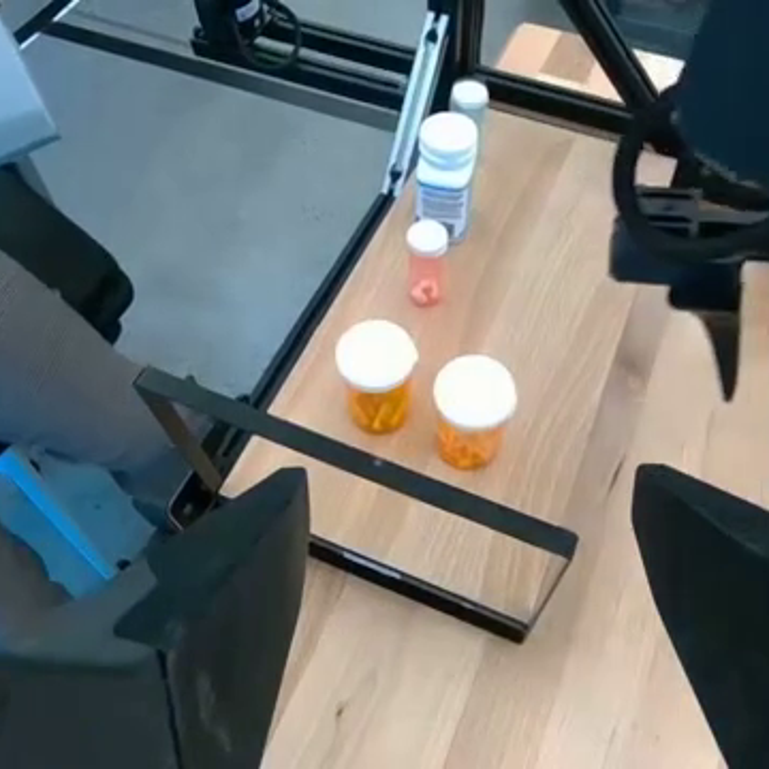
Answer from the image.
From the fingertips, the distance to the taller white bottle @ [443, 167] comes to 39 cm.
